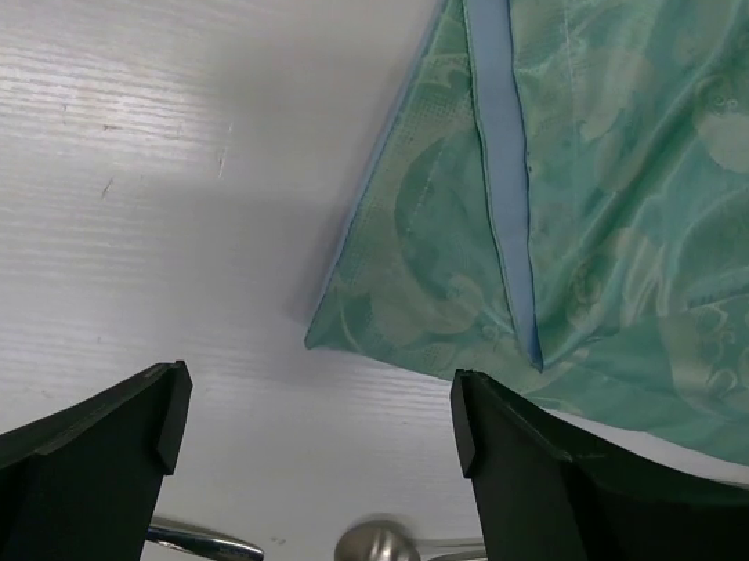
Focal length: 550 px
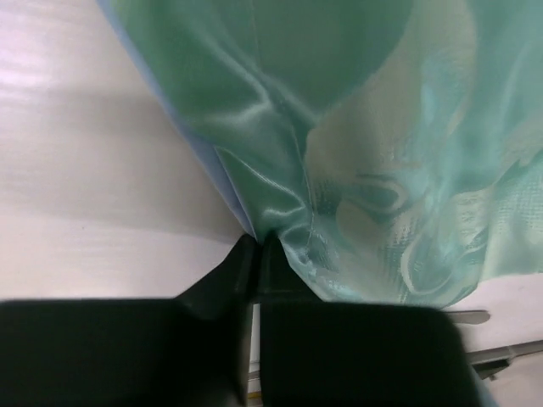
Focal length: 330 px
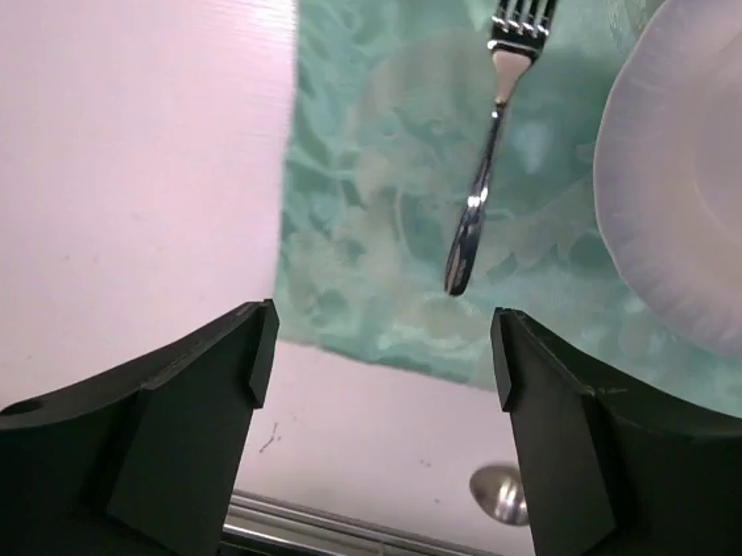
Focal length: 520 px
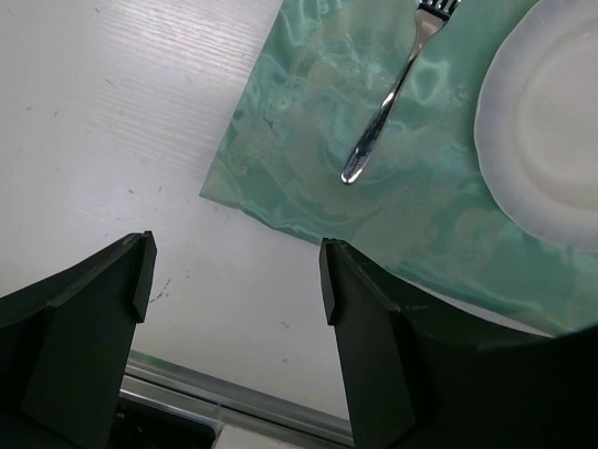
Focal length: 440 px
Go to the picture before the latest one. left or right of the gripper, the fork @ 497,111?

Right

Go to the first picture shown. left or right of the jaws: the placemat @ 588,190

Right

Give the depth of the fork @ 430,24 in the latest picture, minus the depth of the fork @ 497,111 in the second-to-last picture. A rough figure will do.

6 centimeters

